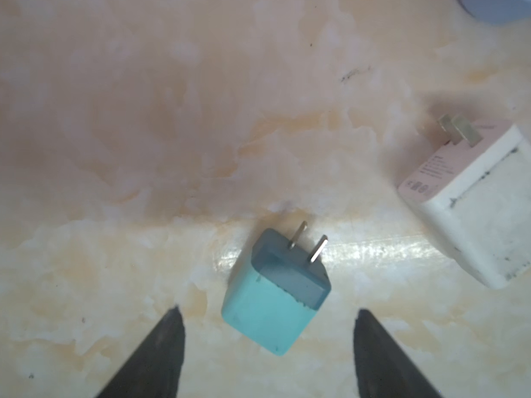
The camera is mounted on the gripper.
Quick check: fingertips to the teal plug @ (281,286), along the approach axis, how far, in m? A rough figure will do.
Approx. 0.04 meters.
